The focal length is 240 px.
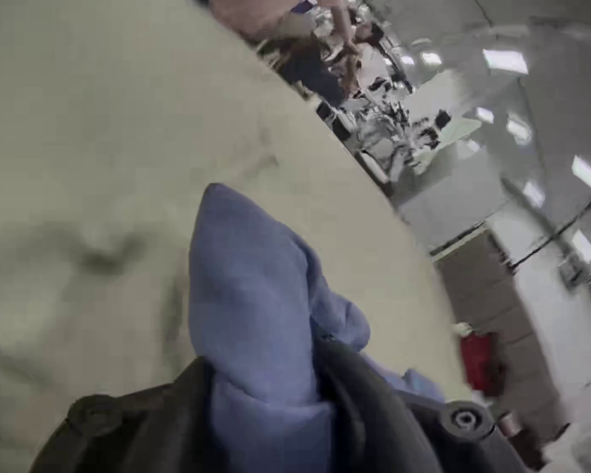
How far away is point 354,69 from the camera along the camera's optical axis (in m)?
1.41

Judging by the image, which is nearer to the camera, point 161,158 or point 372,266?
point 161,158

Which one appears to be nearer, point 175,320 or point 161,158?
point 175,320

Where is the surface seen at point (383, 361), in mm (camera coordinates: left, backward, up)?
(-115, -275, -164)

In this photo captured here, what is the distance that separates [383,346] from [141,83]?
44.3 centimetres

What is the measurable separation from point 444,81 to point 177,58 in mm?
6275

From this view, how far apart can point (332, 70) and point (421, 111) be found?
4341mm

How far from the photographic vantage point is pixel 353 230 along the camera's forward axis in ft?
1.41

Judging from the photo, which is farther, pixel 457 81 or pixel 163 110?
pixel 457 81

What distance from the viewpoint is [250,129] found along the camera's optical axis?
327 mm

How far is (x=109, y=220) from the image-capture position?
0.12 meters

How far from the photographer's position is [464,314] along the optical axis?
0.92 meters

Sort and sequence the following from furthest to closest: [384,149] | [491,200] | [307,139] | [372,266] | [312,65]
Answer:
1. [384,149]
2. [491,200]
3. [312,65]
4. [307,139]
5. [372,266]

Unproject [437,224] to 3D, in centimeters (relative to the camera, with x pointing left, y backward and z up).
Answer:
(-206.1, -310.0, 14.2)

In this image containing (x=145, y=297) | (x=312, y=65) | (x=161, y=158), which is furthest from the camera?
(x=312, y=65)

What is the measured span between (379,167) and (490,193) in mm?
1727

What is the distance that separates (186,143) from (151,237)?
11.5 cm

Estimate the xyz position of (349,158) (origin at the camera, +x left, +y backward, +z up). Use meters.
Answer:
(-0.187, -0.785, 0.265)

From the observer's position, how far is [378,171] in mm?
2792

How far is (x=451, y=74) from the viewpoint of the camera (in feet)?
12.98

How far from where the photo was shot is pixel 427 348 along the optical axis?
0.43m

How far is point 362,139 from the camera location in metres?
3.65

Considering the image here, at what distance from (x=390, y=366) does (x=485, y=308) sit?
0.94 meters
